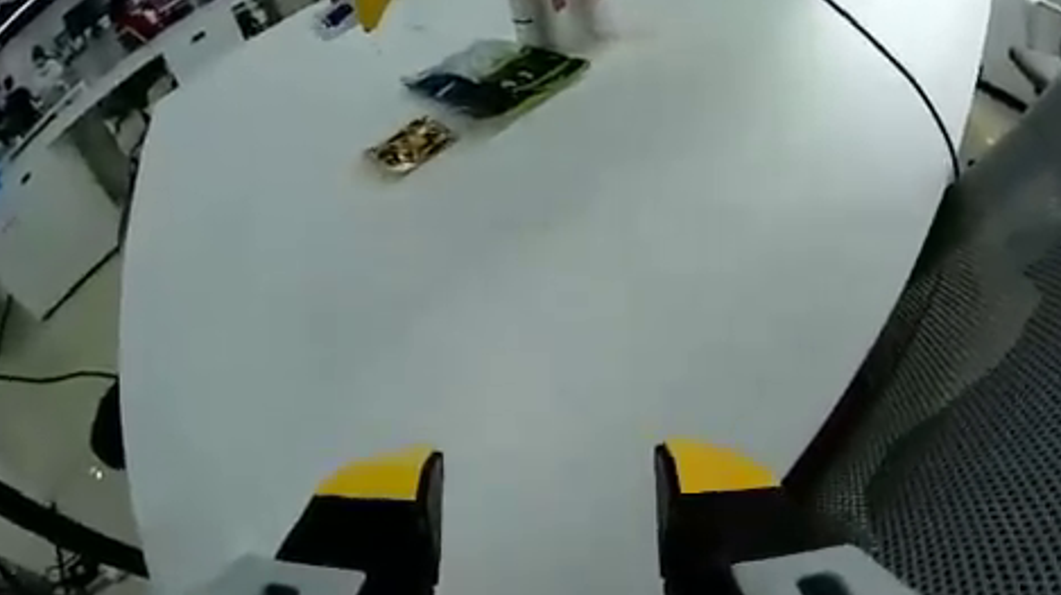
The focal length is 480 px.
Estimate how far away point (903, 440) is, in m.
0.14
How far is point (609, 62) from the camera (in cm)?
40.4
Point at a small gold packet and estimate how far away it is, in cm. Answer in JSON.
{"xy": [424, 136], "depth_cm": 36.6}
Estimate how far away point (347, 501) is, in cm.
7.8
